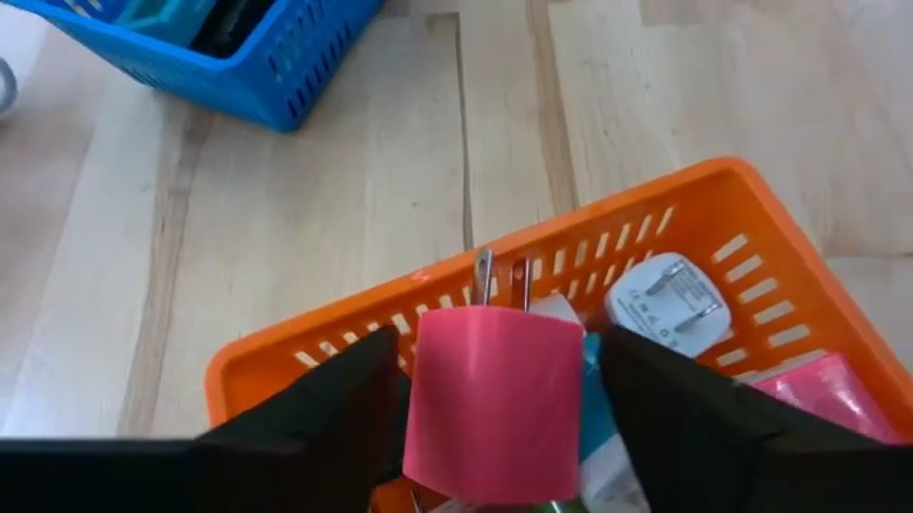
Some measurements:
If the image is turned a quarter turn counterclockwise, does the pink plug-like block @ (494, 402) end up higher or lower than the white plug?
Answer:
Lower
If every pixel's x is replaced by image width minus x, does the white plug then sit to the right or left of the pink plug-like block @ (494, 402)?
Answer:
Left
